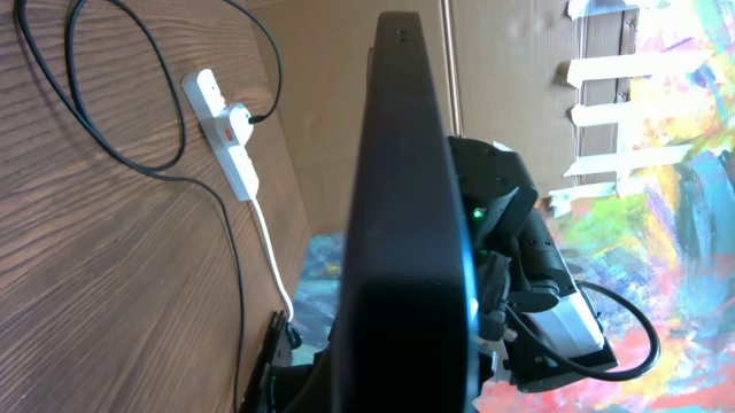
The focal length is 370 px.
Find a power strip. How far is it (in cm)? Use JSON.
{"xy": [223, 119], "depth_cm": 51.8}
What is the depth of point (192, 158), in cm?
49.1
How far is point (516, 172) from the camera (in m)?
0.248
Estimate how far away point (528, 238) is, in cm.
30.4
